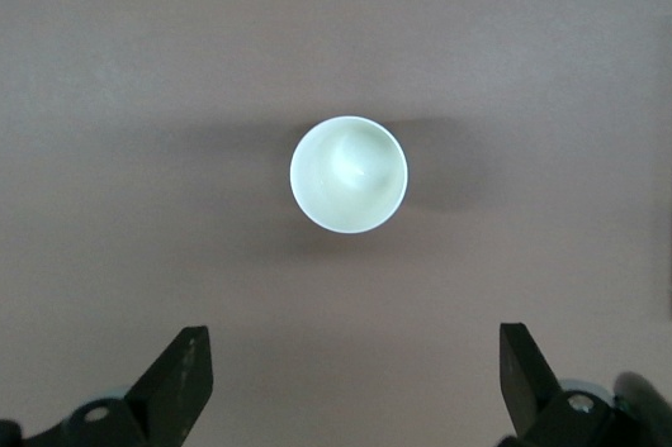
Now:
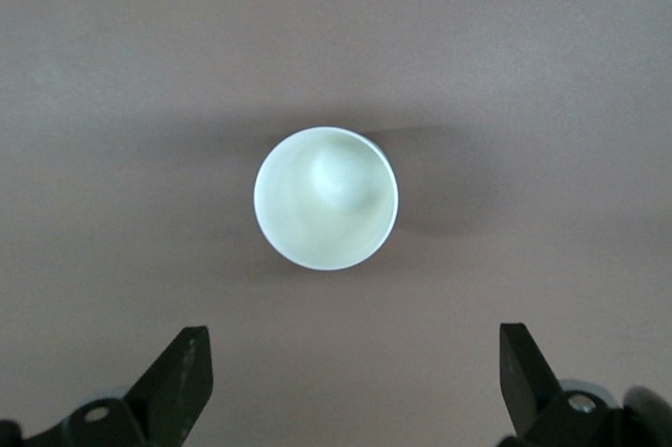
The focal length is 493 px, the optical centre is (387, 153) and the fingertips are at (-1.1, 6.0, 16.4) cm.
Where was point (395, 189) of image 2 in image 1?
[405, 171]
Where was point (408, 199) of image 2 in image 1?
[415, 180]
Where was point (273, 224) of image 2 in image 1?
[304, 196]
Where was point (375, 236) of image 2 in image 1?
[386, 209]
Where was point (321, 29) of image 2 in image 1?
[342, 35]
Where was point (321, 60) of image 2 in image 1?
[342, 61]
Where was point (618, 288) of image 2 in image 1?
[593, 257]
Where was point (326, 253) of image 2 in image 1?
[345, 219]
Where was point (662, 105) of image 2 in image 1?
[630, 101]
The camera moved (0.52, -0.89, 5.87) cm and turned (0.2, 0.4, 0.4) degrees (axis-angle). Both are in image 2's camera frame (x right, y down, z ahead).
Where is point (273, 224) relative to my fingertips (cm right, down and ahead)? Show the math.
In image 1: (304, 196)
Lens distortion: small
Corrected for the turn = (304, 196) rotated by (-0.2, -0.4, -0.4) degrees = (301, 198)
Disparity in x = 301 − 273 = 28 px
Pixels from centre = 301 − 387 = -86 px
Depth = (focal length × move right − pixels from centre × move ahead) ÷ disparity = (493 × 0.52 − (-86) × 5.87) ÷ 28 = (256.36 − (-504.82)) ÷ 28 = 761.18 ÷ 28 = 27.2 cm
Right of the camera = (x − centre x) × depth ÷ focal length = (273 − 387) × 27.2 ÷ 493 = -6.3 cm
Down from the camera = (y − centre y) × depth ÷ focal length = (224 − 153) × 27.2 ÷ 493 = 3.9 cm
Offset = (right, down, depth) − fingertips = (-6.3, 3.9, 27.2) − (-1.1, 6.0, 16.4) = (-5.2, -2.1, 10.8) cm
Is that point where the fingertips would close? no
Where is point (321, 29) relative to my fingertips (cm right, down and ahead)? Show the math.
In image 1: (342, 35)
Lens distortion: small
Corrected for the turn = (342, 35) rotated by (-0.2, -0.4, -0.4) degrees = (338, 37)
Disparity in x = 338 − 321 = 17 px
Pixels from centre = 338 − 387 = -49 px
Depth = (focal length × move right − pixels from centre × move ahead) ÷ disparity = (493 × 0.52 − (-49) × 5.87) ÷ 17 = (256.36 − (-287.63)) ÷ 17 = 543.99 ÷ 17 = 32.0 cm
Right of the camera = (x − centre x) × depth ÷ focal length = (321 − 387) × 32.0 ÷ 493 = -4.3 cm
Down from the camera = (y − centre y) × depth ÷ focal length = (29 − 153) × 32.0 ÷ 493 = -8.0 cm
Offset = (right, down, depth) − fingertips = (-4.3, -8.0, 32.0) − (-1.1, 6.0, 16.4) = (-3.2, -14.0, 15.6) cm
Is that point where the fingertips would close? no
